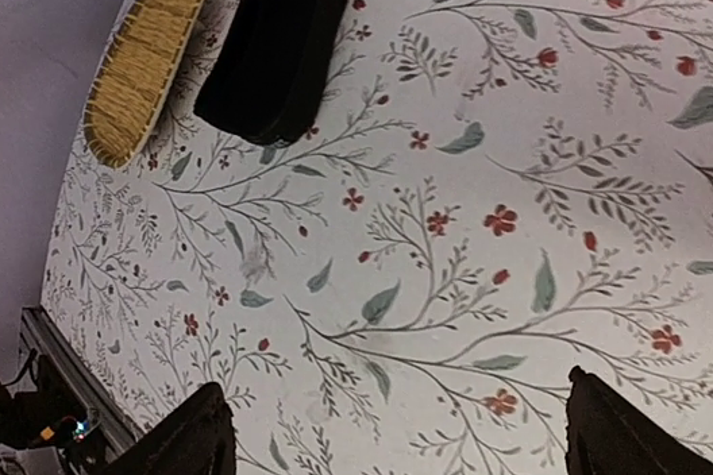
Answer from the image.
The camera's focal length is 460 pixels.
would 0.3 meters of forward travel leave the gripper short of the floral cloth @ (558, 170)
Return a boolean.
False
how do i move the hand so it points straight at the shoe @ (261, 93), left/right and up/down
Left: 0.087 meters; up: 0.009 meters.
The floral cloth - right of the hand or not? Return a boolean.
True
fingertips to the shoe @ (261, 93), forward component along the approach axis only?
0.224 meters.
